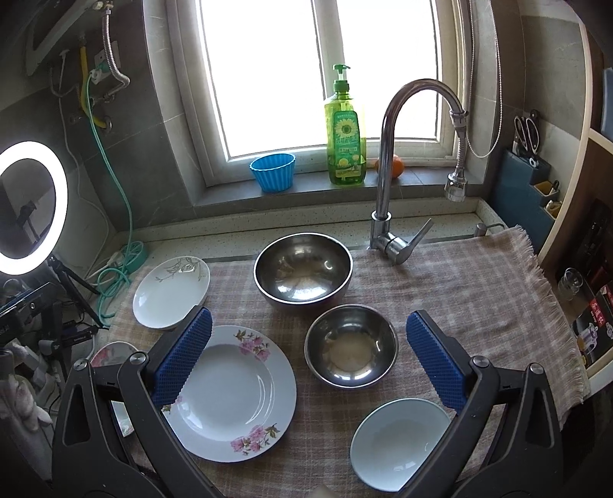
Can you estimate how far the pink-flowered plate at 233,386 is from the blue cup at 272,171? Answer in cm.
approx 43.3 centimetres
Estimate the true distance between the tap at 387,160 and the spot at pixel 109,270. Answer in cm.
Somewhere around 64.8 centimetres.
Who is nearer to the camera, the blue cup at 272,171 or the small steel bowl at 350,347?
Should be the small steel bowl.
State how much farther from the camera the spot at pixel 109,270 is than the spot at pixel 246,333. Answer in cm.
It's 11.3 centimetres farther away.
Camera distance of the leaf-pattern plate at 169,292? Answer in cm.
Roughly 41.6 centimetres from the viewpoint.
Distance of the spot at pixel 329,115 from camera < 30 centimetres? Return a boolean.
false
